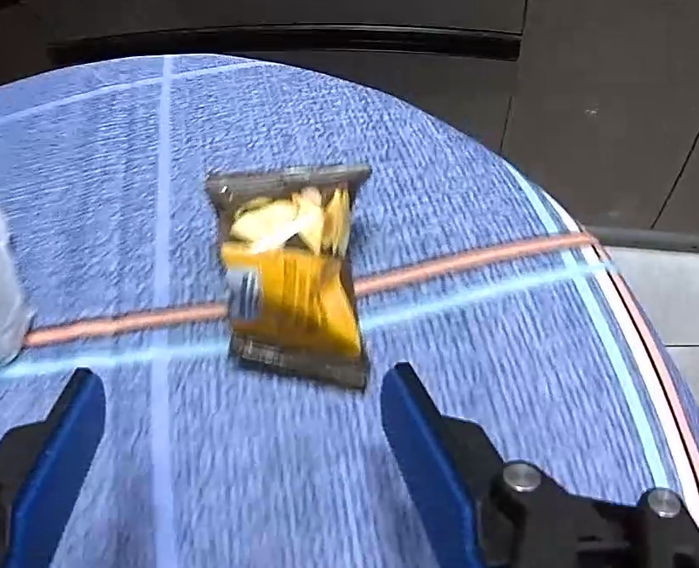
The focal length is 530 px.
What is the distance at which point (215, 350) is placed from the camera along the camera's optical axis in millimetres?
166

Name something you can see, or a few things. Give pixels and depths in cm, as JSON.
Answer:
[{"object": "yellow-and-black foil snack packet", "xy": [296, 271], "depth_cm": 14.5}]

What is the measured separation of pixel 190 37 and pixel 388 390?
2.121ft

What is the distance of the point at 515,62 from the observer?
0.62 m

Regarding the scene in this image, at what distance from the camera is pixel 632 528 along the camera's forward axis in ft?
0.24

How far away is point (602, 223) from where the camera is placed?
85.3 cm

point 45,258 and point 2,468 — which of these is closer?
point 2,468

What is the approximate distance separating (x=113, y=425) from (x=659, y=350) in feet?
0.61

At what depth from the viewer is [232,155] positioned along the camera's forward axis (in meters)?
0.22

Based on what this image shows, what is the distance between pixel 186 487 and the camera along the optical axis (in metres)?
0.14

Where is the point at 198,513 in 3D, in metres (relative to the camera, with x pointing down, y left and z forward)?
(0.067, 0.040, 0.136)

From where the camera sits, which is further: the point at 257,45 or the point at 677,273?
the point at 677,273

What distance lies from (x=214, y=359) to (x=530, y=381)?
102 mm

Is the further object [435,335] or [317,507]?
[435,335]

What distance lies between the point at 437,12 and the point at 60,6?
0.51m

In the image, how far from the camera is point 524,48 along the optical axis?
0.60 m

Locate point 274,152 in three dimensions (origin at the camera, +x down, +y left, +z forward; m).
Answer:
(-0.056, 0.031, 0.218)

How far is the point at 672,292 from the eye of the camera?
848 mm
